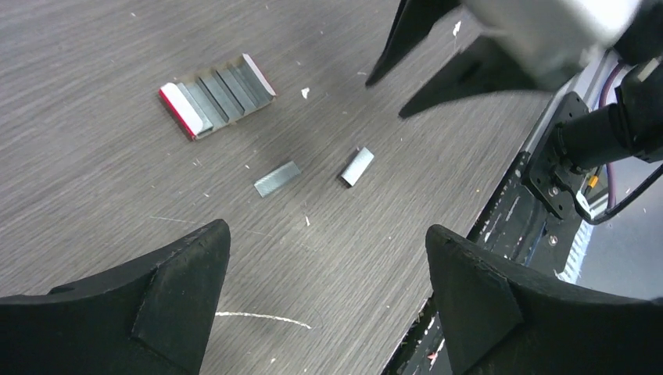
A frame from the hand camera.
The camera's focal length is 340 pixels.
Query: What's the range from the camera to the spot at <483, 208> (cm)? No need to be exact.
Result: 33 cm.
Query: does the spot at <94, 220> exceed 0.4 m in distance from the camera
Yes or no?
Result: No.
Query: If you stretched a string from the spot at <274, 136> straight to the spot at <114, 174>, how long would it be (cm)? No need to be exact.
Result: 11 cm.
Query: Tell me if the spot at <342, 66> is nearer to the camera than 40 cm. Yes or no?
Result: Yes.
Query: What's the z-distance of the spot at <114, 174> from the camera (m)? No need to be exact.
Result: 0.20 m.
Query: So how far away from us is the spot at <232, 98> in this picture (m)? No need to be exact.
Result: 0.24 m.
